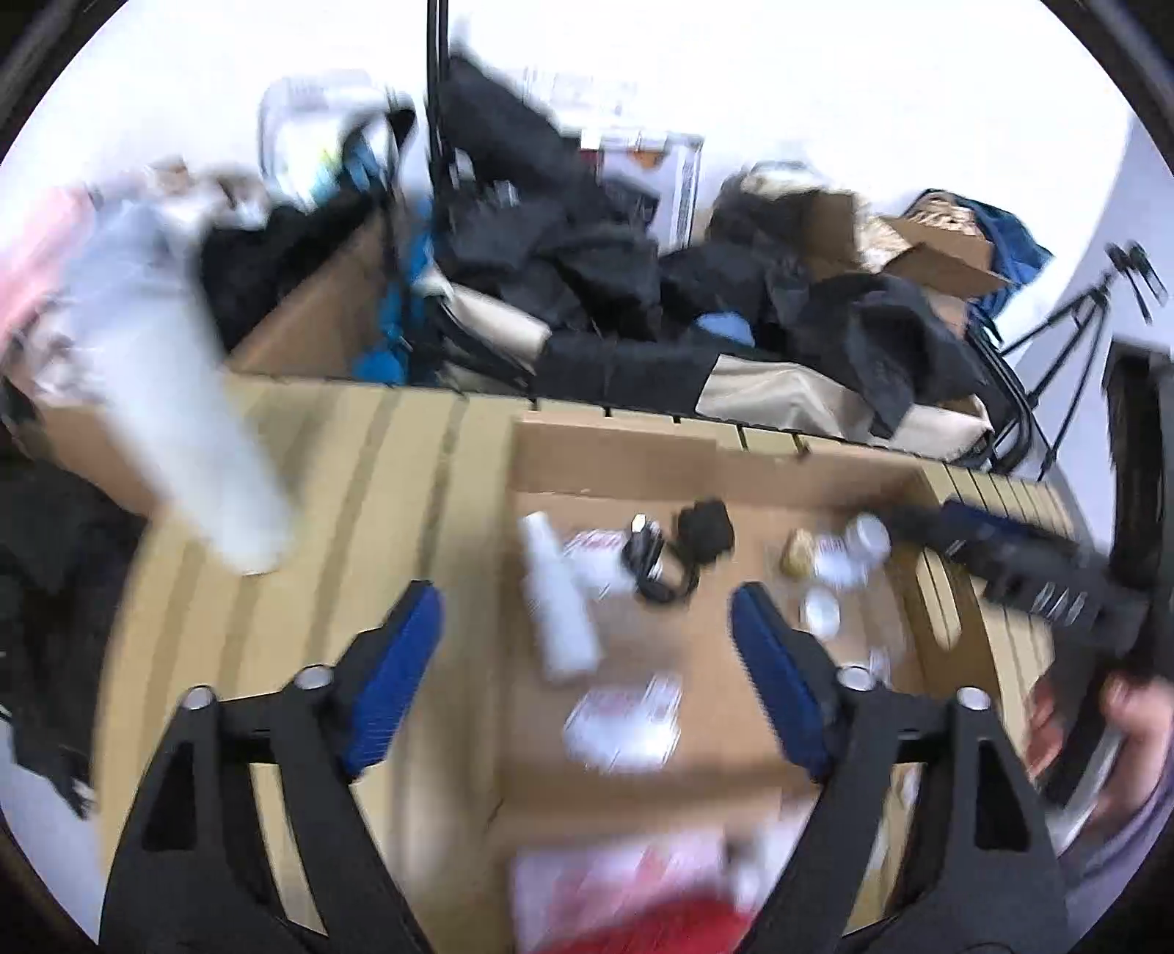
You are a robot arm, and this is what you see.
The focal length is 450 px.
Input: I need the width of the white bottle at (569, 643). Give it in millimetres. Number only.
Output: 28
Input: How far does the camera sit from the cardboard box at (727, 773), in millimetres? Number only.
Output: 193
Input: Find the depth of the white bottle at (569, 643). Give it in millimetres. Number only.
Output: 209
Input: how far the white bottle at (569, 643) from the cardboard box at (727, 773)
Give it in millimetres. Number only.
Output: 115
